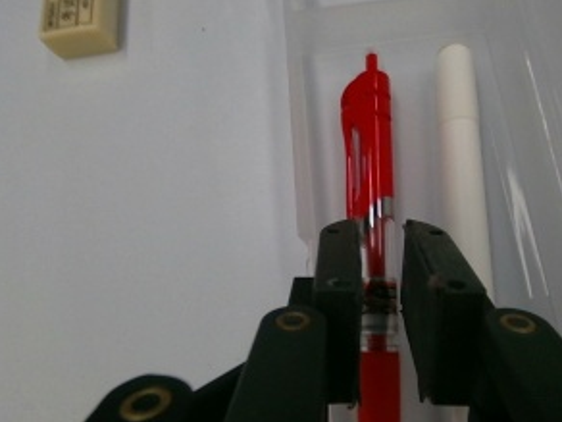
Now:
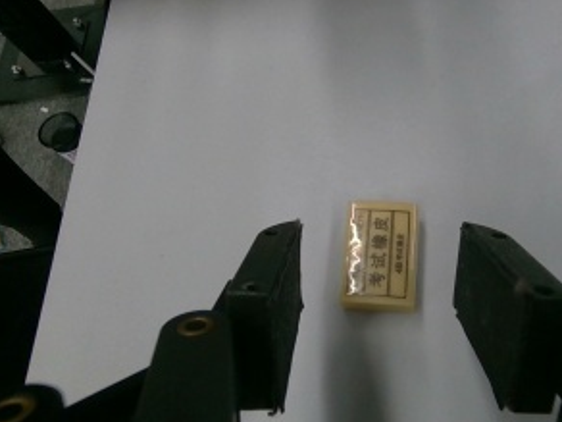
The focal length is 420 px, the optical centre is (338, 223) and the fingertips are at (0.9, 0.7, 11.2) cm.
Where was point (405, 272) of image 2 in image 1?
[90, 7]
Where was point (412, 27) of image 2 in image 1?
out of view
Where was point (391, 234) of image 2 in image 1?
out of view
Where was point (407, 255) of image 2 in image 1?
out of view
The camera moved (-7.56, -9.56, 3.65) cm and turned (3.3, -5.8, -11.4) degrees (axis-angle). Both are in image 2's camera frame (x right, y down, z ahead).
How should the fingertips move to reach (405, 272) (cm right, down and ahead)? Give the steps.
In image 1: (90, 7)
Lens distortion: small
With the camera's turn undone = (90, 7) rotated by (-3.3, 5.8, 11.4) degrees = (191, 9)
Parallax in y = 9 - 272 = -263 px
Pixels from centre = 9 - 223 = -214 px
Depth = (focal length * move down - pixels from centre * move ahead) / parallax = (420 * (-9.56) - (-214) * 3.65) / (-263) = (-4015.2 - (-781.1)) / (-263) = -3234.1 / (-263) = 12.3 cm
Right of the camera = (x - centre x) * depth / focal length = (405 - 338) * 12.3 / 420 = 2.0 cm
Down from the camera = (y - centre y) * depth / focal length = (272 - 223) * 12.3 / 420 = 1.4 cm
Offset = (right, down, depth) - fingertips = (2.0, 1.4, 12.3) - (0.9, 0.7, 11.2) = (1.1, 0.7, 1.1) cm
Between the fingers? maybe
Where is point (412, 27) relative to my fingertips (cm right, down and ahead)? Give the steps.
In image 1: out of view, so can't triangulate
Estimated depth: about 17.5 cm
Right of the camera = (x - centre x) * depth / focal length = (412 - 338) * 17.5 / 420 = 3.1 cm
Down from the camera = (y - centre y) * depth / focal length = (27 - 223) * 17.5 / 420 = -8.2 cm
Offset = (right, down, depth) - fingertips = (3.1, -8.2, 17.5) - (0.9, 0.7, 11.2) = (2.2, -8.9, 6.3) cm
Between the fingers? no
